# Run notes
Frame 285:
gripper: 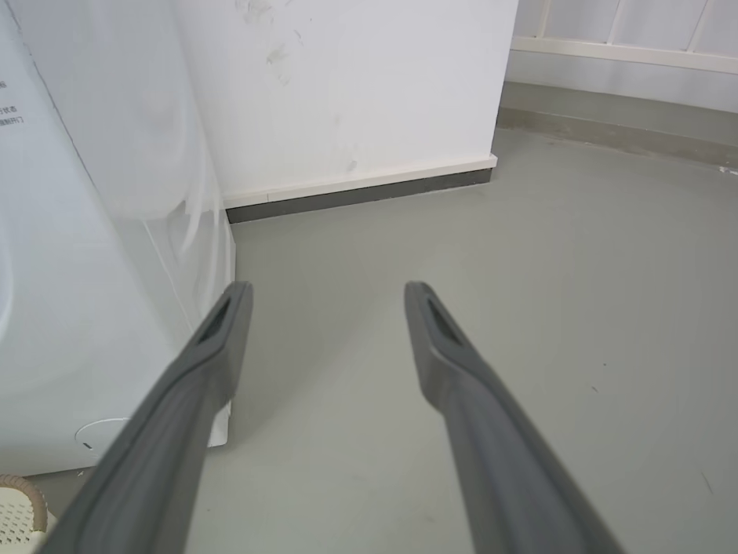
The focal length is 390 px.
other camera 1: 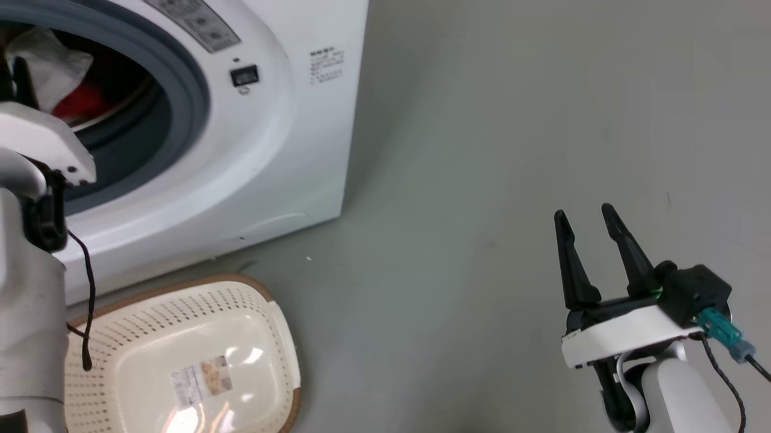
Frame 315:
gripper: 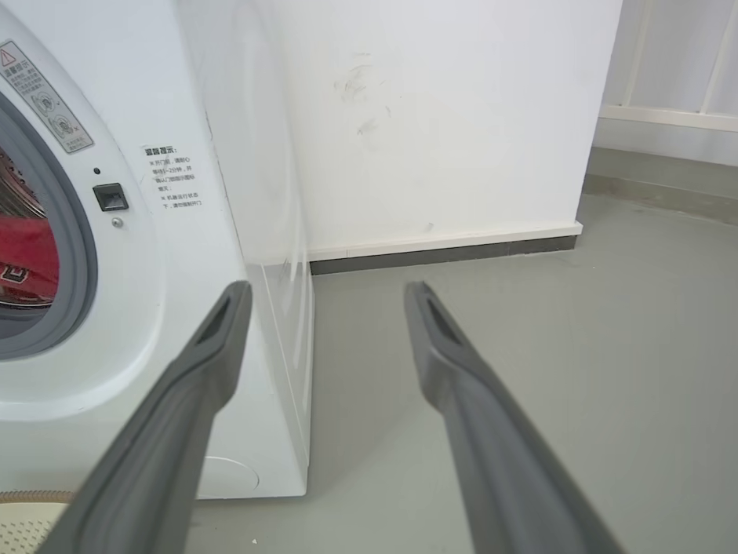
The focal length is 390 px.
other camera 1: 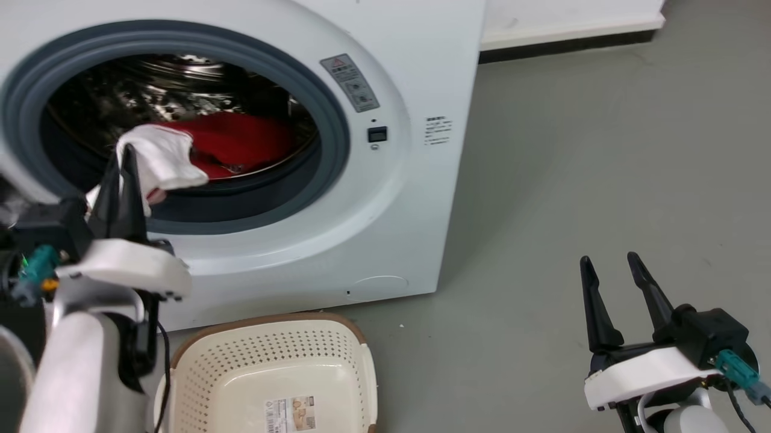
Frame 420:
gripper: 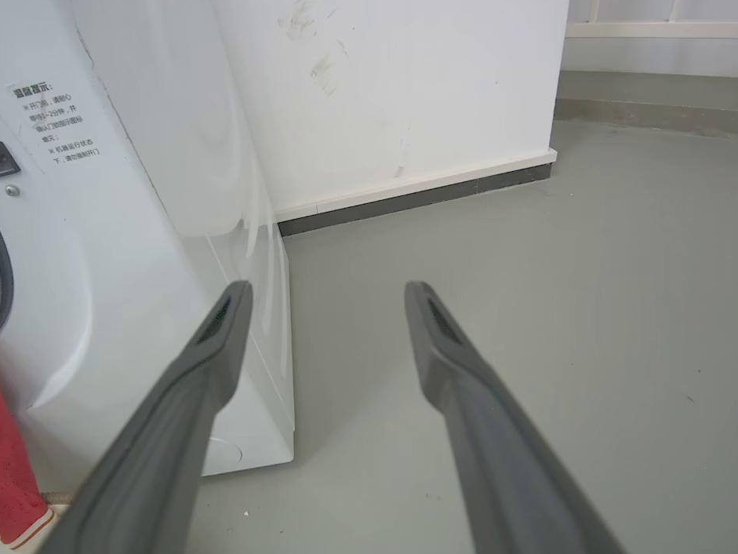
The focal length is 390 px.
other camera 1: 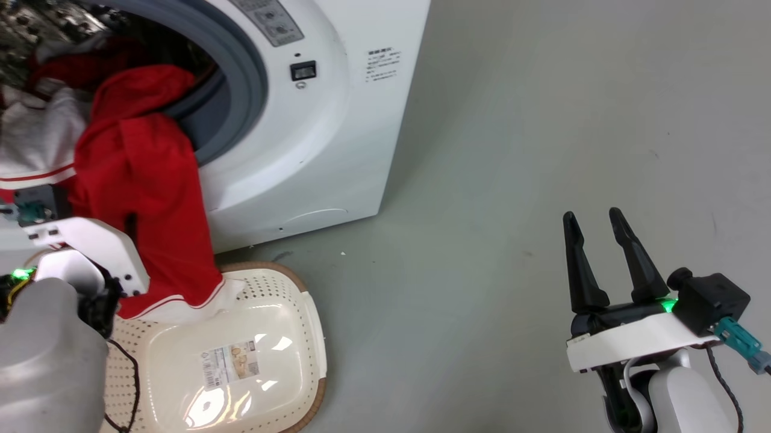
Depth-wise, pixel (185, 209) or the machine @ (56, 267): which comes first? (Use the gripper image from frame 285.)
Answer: the machine @ (56, 267)
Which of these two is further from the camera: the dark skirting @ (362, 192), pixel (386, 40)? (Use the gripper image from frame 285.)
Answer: the dark skirting @ (362, 192)
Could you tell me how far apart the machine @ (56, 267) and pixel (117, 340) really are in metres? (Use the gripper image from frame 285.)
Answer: about 0.096 m
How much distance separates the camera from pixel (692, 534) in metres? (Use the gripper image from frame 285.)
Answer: about 0.480 m
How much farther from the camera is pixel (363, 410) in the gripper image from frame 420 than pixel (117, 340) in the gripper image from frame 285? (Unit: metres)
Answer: 0.264 m
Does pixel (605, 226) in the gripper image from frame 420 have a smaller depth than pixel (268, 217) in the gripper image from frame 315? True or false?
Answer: false
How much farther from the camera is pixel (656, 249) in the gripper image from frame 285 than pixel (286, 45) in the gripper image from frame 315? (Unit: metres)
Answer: 0.123 m
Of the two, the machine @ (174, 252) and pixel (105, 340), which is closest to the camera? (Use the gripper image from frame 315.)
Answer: the machine @ (174, 252)
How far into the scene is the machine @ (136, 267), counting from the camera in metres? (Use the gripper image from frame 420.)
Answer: about 0.283 m
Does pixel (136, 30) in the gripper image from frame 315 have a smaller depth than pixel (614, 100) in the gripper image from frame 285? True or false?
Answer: true
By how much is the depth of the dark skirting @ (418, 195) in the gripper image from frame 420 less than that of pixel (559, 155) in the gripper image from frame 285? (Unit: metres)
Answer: 0.209 m
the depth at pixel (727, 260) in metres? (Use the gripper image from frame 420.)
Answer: about 0.762 m
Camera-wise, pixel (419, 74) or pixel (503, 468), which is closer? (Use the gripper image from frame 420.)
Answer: pixel (503, 468)
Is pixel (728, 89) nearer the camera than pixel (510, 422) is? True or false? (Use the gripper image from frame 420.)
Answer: false
